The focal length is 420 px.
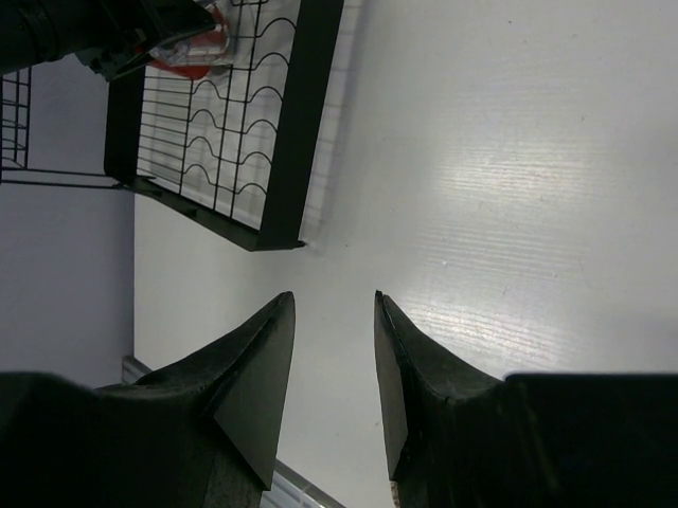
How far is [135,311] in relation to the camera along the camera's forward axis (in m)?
0.759

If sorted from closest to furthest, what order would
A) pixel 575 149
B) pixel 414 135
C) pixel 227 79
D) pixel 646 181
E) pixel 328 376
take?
pixel 646 181, pixel 575 149, pixel 414 135, pixel 328 376, pixel 227 79

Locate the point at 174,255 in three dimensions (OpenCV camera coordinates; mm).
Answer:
(-272, 7, 649)

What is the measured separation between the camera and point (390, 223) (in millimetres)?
386

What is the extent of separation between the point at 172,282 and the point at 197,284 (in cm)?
7.6

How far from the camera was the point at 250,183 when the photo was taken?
481mm

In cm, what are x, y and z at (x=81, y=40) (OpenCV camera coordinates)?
(-20.9, -16.5, 32.1)

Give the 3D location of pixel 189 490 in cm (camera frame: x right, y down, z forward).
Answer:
(-2.4, 3.7, 6.3)

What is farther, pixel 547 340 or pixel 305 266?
pixel 305 266

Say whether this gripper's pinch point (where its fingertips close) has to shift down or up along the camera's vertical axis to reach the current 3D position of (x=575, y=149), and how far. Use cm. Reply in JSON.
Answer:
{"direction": "up", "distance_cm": 8.8}

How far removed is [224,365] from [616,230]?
0.277 m

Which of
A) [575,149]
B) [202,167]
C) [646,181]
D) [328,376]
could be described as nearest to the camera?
[646,181]

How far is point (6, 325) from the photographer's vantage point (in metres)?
0.653

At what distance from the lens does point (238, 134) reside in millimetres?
490

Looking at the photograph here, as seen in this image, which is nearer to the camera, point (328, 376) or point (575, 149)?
point (575, 149)

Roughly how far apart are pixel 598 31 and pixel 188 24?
33.6 centimetres

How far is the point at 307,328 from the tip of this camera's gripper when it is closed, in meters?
0.324

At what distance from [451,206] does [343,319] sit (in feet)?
0.537

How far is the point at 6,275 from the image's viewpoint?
643 millimetres

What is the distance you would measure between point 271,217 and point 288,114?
0.095 metres

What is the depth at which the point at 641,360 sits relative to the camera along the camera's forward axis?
0.265m

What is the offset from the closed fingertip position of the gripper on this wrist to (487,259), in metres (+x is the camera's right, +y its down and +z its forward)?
(0.116, -0.012, 0.178)

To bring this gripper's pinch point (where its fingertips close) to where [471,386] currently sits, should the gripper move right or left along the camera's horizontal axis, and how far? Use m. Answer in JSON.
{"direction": "right", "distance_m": 0.026}

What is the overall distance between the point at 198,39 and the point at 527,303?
41.2 cm

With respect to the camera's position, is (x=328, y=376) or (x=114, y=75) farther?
(x=328, y=376)

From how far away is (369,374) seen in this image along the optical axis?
41.1 centimetres

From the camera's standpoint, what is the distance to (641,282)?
26.2 cm
